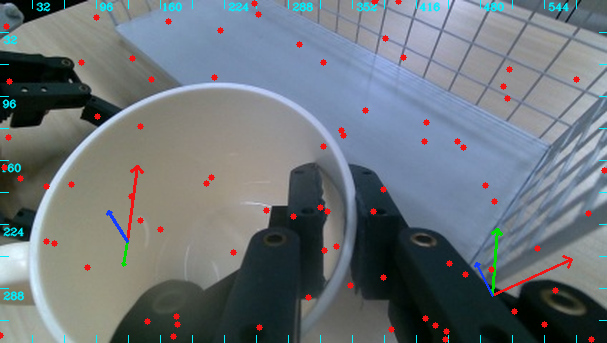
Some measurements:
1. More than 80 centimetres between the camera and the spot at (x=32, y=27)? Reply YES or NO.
NO
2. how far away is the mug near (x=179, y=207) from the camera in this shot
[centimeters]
17.1 centimetres
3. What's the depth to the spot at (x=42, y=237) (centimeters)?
8.6 centimetres
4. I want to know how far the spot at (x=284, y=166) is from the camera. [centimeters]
16.2 centimetres
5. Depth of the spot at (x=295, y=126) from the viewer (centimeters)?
12.4 centimetres
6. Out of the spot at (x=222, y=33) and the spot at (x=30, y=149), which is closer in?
the spot at (x=30, y=149)
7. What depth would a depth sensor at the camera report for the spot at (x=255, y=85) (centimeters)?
27.4 centimetres
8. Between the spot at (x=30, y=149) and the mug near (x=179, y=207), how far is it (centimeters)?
18.0 centimetres
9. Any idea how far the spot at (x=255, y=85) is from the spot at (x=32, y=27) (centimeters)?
30.4 centimetres
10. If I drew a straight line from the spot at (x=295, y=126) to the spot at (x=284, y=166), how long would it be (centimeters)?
4.2 centimetres
